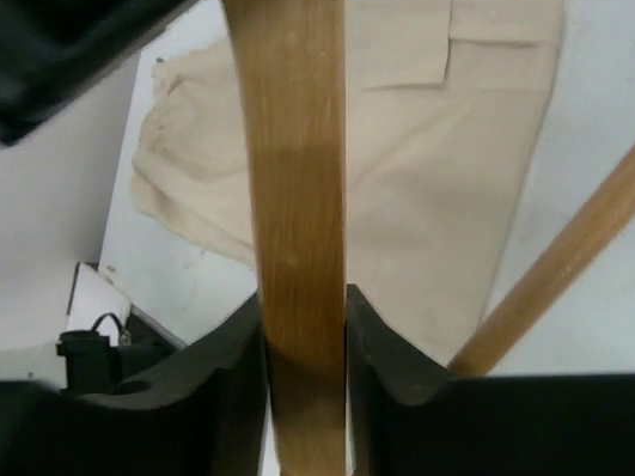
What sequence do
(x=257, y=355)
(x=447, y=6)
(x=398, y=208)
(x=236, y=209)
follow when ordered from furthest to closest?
(x=236, y=209)
(x=398, y=208)
(x=447, y=6)
(x=257, y=355)

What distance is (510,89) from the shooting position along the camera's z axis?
327 mm

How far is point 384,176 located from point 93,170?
1.941 ft

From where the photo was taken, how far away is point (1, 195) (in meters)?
0.702

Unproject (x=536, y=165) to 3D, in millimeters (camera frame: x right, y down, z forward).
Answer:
(147, -49, 314)

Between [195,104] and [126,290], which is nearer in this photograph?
[195,104]

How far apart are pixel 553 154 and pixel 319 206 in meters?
0.269

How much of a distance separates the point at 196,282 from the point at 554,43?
0.442 metres

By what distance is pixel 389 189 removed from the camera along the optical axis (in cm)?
38.3

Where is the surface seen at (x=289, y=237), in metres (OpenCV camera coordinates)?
(-0.006, 0.000, 0.096)

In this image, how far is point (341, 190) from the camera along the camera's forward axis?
3.57 inches

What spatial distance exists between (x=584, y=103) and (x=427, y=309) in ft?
0.579

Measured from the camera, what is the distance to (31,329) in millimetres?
778

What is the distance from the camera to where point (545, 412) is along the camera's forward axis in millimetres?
32

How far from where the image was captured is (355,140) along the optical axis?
0.389m

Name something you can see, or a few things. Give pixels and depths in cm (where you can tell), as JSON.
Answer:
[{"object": "trousers", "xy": [443, 136], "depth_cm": 35.8}, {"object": "crossbar", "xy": [586, 244]}]

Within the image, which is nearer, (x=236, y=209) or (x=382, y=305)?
(x=382, y=305)

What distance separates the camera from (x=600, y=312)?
28.1 centimetres
